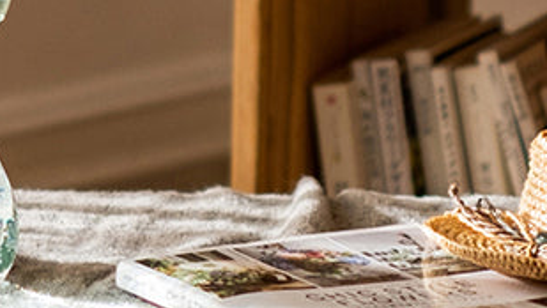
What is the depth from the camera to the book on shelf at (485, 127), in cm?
306.0
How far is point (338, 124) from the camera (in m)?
2.973
